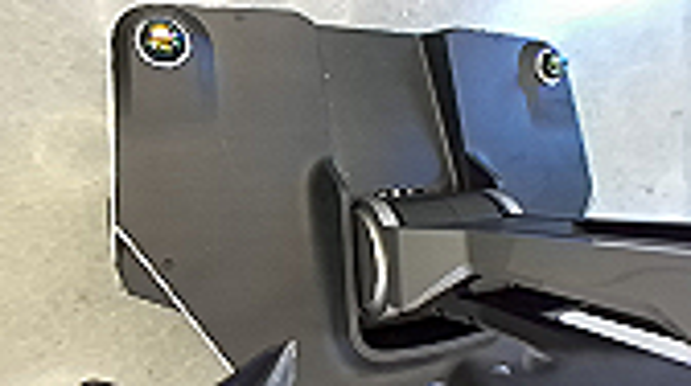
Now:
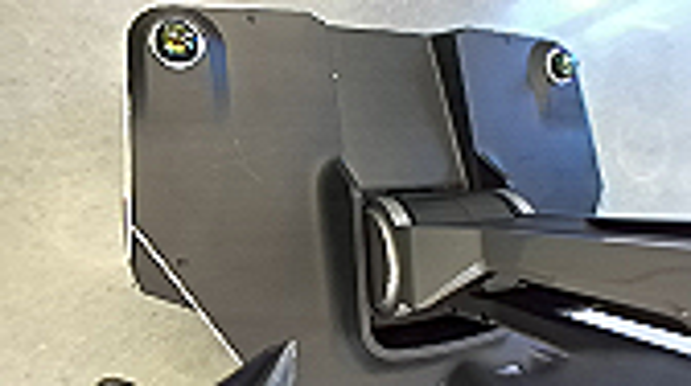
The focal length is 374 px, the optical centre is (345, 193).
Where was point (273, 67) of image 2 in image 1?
[262, 67]
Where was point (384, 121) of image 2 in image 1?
[374, 121]
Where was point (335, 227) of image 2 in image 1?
[324, 229]
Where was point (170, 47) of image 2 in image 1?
[156, 46]
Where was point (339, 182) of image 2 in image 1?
[327, 183]
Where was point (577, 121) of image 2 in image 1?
[568, 121]
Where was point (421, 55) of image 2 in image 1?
[413, 55]
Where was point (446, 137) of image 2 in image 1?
[438, 140]
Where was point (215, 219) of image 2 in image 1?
[203, 220]
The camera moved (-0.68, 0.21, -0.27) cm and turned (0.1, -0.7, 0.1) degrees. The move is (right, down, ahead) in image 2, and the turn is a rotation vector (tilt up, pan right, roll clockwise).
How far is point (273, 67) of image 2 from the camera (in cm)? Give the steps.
Match in image 1: (262, 67)
Lens distortion: small
Corrected for the turn = (262, 67) rotated by (-0.1, 0.7, -0.1) degrees = (267, 68)
Parallax in x = 267 − 273 = -6 px, too small to triangulate
Depth by eye ≈ 43.9 cm
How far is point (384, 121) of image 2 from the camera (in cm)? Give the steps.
Match in image 1: (374, 121)
Lens distortion: small
Corrected for the turn = (374, 121) rotated by (-0.1, 0.7, -0.1) degrees = (378, 122)
Parallax in x = 378 − 384 = -6 px, too small to triangulate
Depth by eye ≈ 50.9 cm
